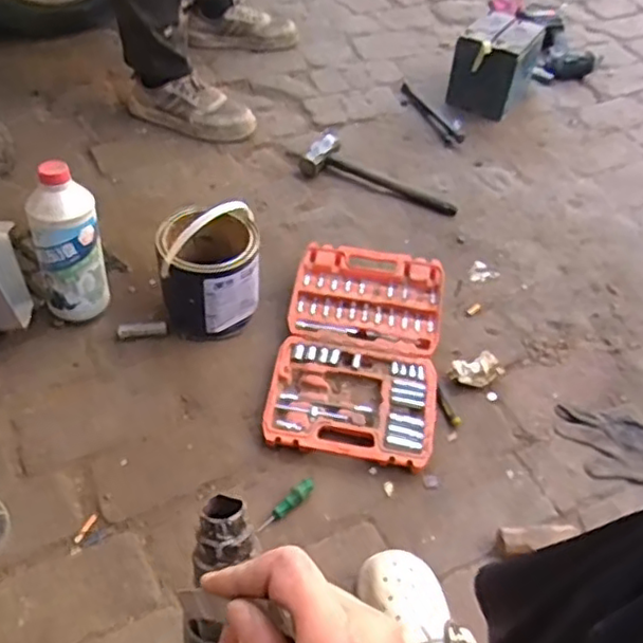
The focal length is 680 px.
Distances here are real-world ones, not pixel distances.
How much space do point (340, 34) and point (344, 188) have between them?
645 mm

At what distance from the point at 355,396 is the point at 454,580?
29.7 cm

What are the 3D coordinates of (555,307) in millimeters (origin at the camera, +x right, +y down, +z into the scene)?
(420, -26, 1216)

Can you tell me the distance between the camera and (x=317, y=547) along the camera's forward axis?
90.7 centimetres

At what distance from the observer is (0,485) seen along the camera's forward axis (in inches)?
35.96

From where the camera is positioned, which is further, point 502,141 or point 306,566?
point 502,141

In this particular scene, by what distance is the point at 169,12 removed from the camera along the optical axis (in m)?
1.299

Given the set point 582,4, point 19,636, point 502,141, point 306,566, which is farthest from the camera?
point 582,4

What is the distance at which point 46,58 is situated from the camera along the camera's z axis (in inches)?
63.54

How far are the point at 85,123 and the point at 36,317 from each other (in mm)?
528

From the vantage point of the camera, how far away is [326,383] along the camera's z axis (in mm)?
1045

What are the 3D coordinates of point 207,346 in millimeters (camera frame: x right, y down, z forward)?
(-185, 40, 1102)

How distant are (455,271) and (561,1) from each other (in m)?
1.249

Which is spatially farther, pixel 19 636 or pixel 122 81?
pixel 122 81

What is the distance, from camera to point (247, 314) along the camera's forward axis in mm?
1107

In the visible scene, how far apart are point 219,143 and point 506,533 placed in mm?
971

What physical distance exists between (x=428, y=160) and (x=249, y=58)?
0.544 m

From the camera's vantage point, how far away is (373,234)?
4.306ft

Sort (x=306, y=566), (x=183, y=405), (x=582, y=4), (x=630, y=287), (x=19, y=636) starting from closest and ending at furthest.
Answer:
(x=306, y=566) → (x=19, y=636) → (x=183, y=405) → (x=630, y=287) → (x=582, y=4)

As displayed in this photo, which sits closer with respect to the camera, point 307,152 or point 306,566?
point 306,566

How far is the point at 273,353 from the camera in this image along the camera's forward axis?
111.0 centimetres

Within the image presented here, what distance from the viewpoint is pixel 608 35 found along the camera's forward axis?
6.267 feet

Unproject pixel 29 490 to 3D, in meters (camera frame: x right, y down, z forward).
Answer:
(-0.395, 0.228, 0.917)
